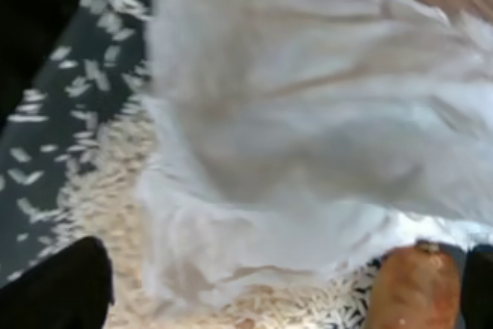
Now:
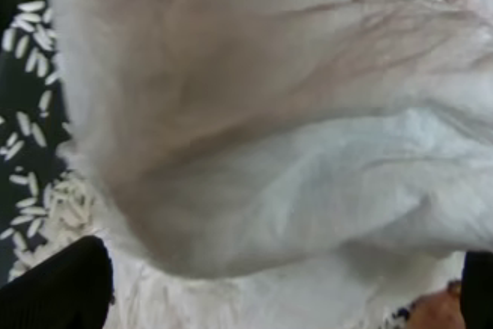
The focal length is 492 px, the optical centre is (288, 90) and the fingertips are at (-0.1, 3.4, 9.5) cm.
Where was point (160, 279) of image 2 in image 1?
[190, 211]
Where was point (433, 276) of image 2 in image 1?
[406, 233]
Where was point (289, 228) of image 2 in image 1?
[312, 177]
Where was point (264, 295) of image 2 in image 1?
[274, 232]
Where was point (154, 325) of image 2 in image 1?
[180, 246]
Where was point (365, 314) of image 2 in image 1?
[348, 258]
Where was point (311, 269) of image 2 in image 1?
[314, 215]
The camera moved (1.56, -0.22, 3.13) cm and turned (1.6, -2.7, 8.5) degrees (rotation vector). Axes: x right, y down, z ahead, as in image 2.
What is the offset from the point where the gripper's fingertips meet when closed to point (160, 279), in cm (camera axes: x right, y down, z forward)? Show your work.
Match in image 1: (190, 211)
Lens distortion: small
With the camera's turn undone = (190, 211) rotated by (-1.6, 2.7, -8.5) degrees = (233, 236)
Shift in x = 233 − 160 = 73 px
Pixels from centre = 233 − 288 = -55 px
Depth = (focal length × move right − pixels from centre × move ahead) ÷ shift = (492 × 1.56 − (-55) × 3.13) ÷ 73 = (767.52 − (-172.15)) ÷ 73 = 939.67 ÷ 73 = 12.9 cm
Right of the camera = (x − centre x) × depth ÷ focal length = (160 − 288) × 12.9 ÷ 492 = -3.4 cm
Down from the camera = (y − centre y) × depth ÷ focal length = (279 − 90) × 12.9 ÷ 492 = 5.0 cm
Offset = (right, down, depth) − fingertips = (-3.4, 5.0, 12.9) − (-0.1, 3.4, 9.5) = (-3.3, 1.6, 3.4) cm
Would closing now pinch that exact spot? no
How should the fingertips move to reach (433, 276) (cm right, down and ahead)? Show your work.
Match in image 1: (406, 233)
Lens distortion: small
With the camera's turn undone = (406, 233) rotated by (-1.6, 2.7, -8.5) degrees = (453, 229)
Shift in y = 229 − 276 = -47 px
Pixels from centre = 229 − 90 = 139 px
Depth = (focal length × move down − pixels from centre × move ahead) ÷ shift = (492 × (-0.22) − 139 × 3.13) ÷ (-47) = (-108.24 − 435.07) ÷ (-47) = -543.31 ÷ (-47) = 11.6 cm
Right of the camera = (x − centre x) × depth ÷ focal length = (433 − 288) × 11.6 ÷ 492 = 3.4 cm
Down from the camera = (y − centre y) × depth ÷ focal length = (276 − 90) × 11.6 ÷ 492 = 4.4 cm
Offset = (right, down, depth) − fingertips = (3.4, 4.4, 11.6) − (-0.1, 3.4, 9.5) = (3.5, 1.0, 2.1) cm
Would closing now pinch that exact spot? no
